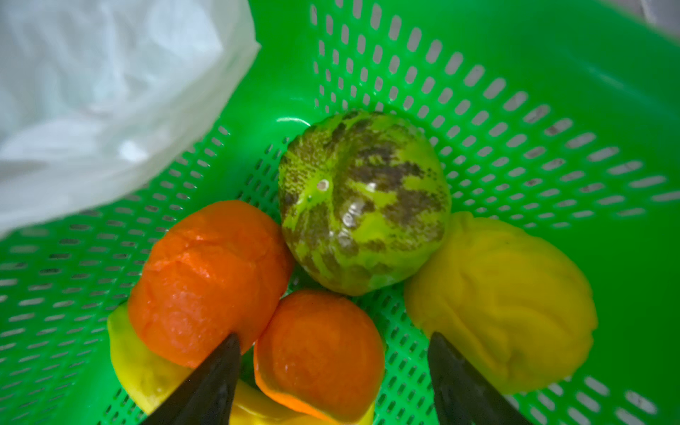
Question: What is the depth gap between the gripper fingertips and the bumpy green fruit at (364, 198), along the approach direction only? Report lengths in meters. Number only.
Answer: 0.012

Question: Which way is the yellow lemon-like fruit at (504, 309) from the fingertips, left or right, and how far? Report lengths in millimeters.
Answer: right 61

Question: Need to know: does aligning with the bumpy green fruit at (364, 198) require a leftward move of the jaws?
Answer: No.

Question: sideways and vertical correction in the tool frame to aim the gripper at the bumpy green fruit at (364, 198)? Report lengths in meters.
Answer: right 0.011, then up 0.055

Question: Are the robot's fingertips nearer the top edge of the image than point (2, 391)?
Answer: Yes.

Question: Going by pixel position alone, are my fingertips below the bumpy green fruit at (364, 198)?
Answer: Yes.

